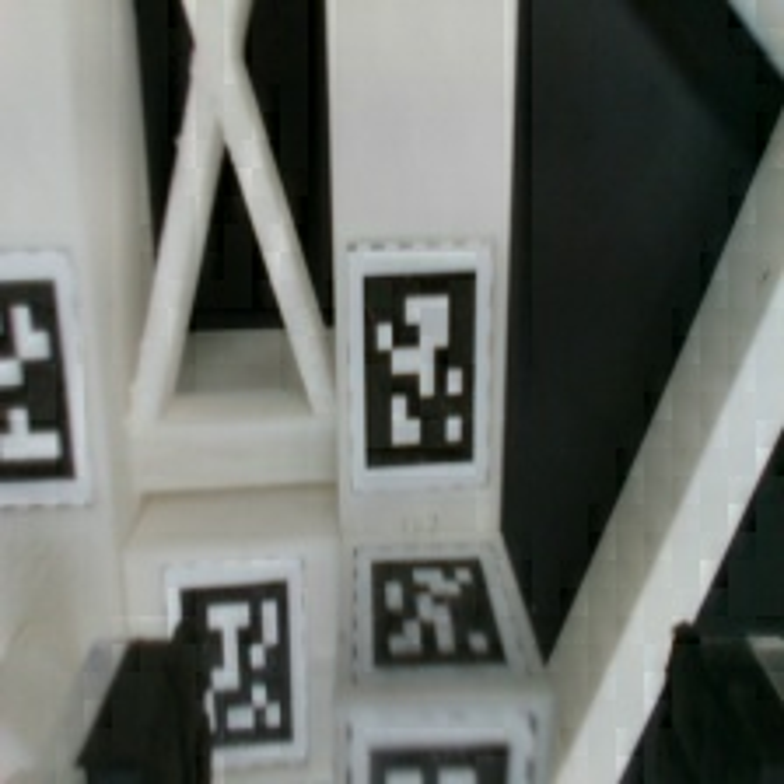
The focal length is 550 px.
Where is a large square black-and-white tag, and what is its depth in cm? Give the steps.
Position in the image: (421, 316)
Edges: (351, 367), (488, 367)
Span in pixels = 488 - 351 = 137 px
True span ≈ 2.4 cm
Distance from the camera = focal length * true span / span in pixels = 550 * 2.4 / 137 = 9.6 cm
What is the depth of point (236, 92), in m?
0.098
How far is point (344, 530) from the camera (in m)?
0.102
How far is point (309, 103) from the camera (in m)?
0.182
